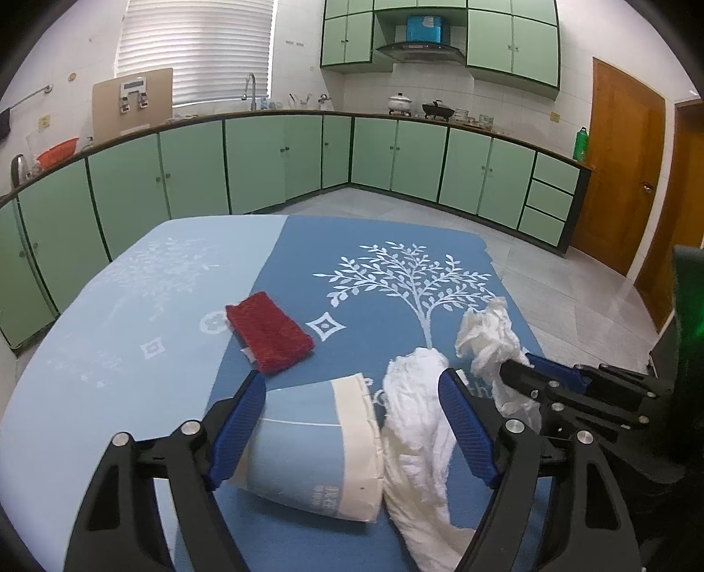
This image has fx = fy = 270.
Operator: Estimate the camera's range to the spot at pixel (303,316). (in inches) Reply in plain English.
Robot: The range from the camera to the spot at pixel (303,316) is 9.4 inches.
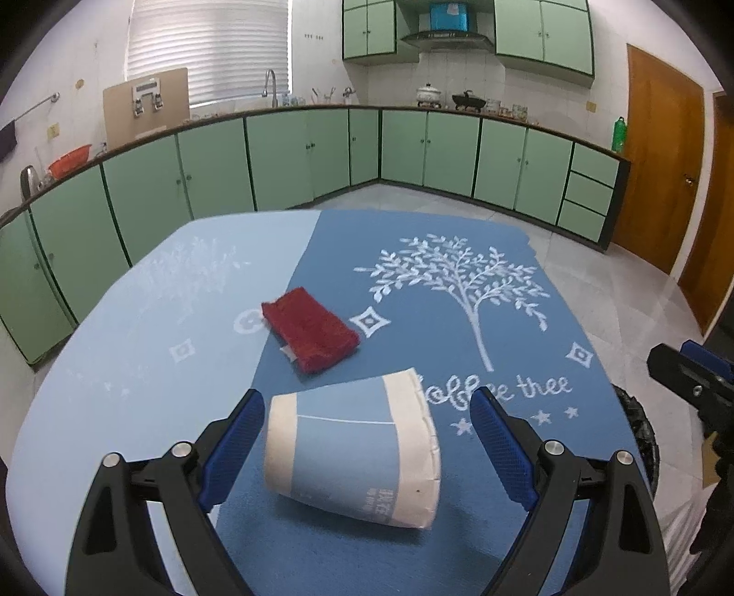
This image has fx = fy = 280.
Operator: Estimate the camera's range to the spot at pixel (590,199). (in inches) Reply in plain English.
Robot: The range from the camera to the spot at pixel (590,199) is 55.2 inches.
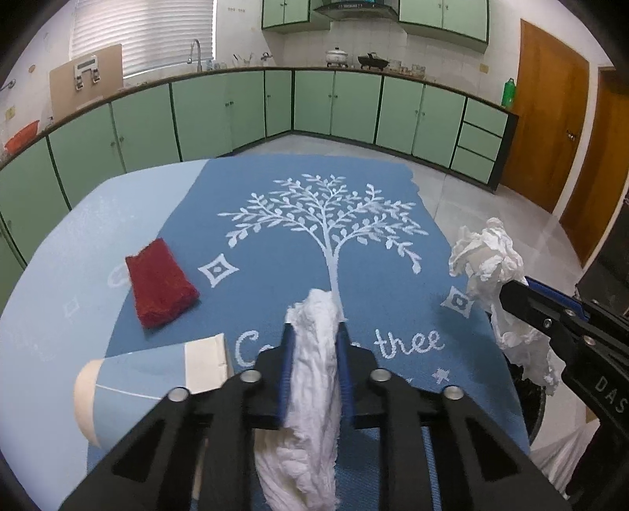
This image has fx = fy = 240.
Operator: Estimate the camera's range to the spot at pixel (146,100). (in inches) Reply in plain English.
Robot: The range from the camera to the spot at pixel (146,100) is 36.2 inches.
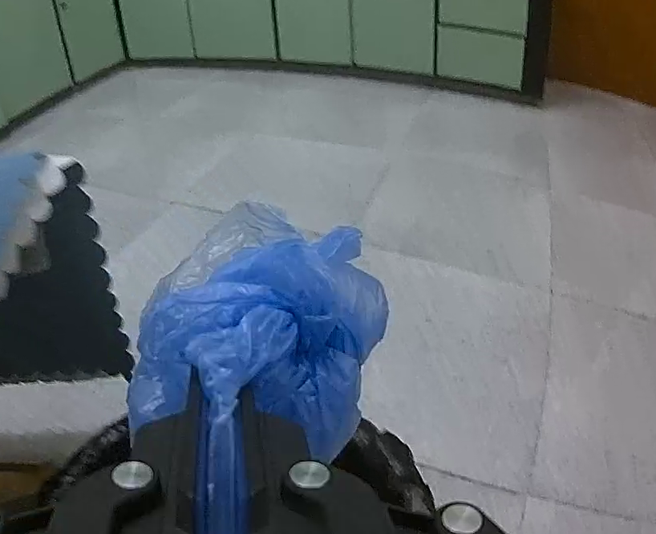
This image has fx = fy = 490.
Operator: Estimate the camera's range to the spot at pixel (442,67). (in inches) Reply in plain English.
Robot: The range from the camera to the spot at pixel (442,67) is 73.9 inches.
